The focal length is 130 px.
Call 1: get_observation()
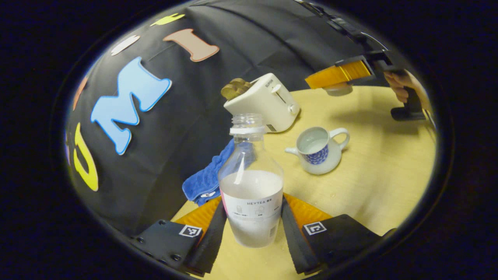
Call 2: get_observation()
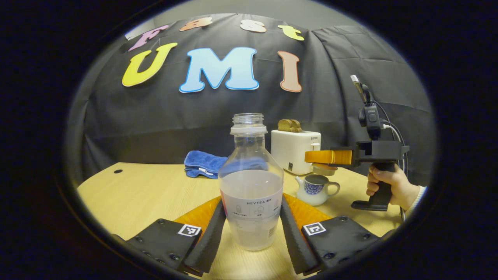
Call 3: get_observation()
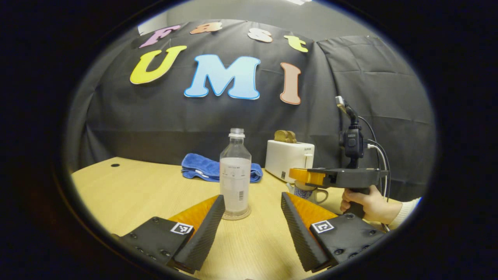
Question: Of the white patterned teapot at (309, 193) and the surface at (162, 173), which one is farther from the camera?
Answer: The surface at (162, 173).

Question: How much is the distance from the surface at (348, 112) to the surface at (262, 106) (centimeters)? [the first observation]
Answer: 19.5cm.

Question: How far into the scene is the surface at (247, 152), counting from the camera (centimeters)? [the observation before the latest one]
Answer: 10.2cm.

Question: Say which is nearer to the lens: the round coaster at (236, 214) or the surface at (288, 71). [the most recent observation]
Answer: The round coaster at (236, 214).

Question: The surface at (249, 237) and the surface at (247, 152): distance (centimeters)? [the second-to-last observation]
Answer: 10.9cm.

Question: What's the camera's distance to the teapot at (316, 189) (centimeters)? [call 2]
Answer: 21.9cm.

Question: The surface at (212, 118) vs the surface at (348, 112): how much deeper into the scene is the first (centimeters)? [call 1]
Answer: 22.6cm.

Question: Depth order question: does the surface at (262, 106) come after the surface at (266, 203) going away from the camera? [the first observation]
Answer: Yes.

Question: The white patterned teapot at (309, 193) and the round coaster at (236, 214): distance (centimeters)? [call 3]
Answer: 17.1cm.

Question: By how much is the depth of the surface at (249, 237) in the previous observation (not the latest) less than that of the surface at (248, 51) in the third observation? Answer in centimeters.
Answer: 43.7cm.

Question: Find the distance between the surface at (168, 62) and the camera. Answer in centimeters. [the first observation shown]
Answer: 28.7cm.

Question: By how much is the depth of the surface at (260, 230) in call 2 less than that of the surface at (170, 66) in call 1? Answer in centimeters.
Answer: 20.2cm.

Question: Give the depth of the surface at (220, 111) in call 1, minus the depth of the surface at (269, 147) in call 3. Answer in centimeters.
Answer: -14.9cm.

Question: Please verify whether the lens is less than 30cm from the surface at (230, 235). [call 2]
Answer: Yes.

